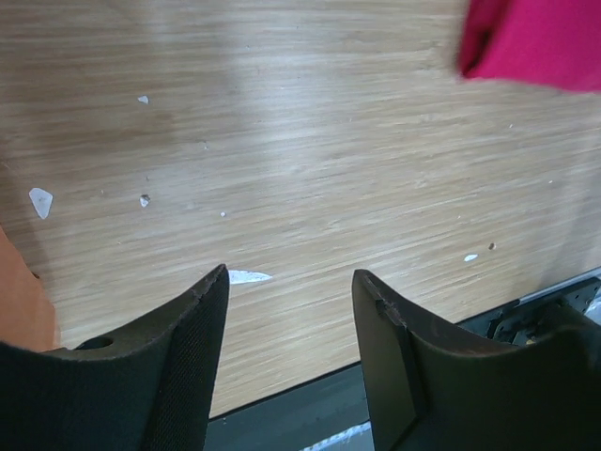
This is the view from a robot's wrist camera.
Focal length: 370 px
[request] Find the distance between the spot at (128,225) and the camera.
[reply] Judging by eye, the spot at (128,225) is 0.202 m from the camera.
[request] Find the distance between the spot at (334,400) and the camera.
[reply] Judging by eye, the spot at (334,400) is 0.378 m from the camera.
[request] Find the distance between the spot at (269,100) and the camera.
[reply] Judging by eye, the spot at (269,100) is 0.201 m from the camera.
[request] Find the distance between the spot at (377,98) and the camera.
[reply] Judging by eye, the spot at (377,98) is 0.228 m from the camera.
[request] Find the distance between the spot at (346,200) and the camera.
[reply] Judging by eye, the spot at (346,200) is 0.258 m from the camera.
